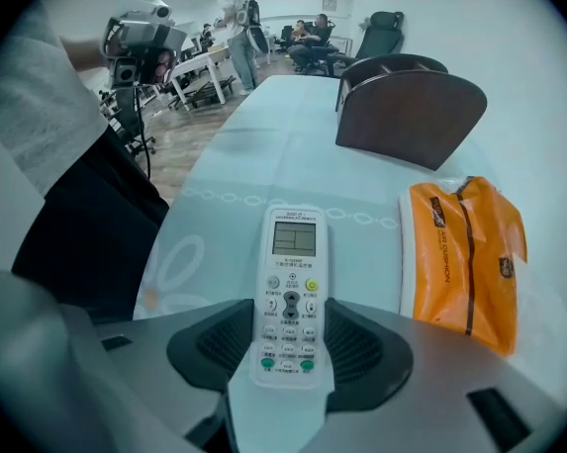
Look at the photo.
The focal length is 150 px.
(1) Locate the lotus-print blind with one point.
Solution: This image doesn't seem to have a lotus-print blind in it.
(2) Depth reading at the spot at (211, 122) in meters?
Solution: 1.607m
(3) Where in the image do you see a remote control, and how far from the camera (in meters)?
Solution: (290, 289), 0.096m
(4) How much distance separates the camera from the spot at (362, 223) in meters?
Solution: 0.130m
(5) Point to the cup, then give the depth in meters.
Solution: I don't see the cup anywhere in the frame.
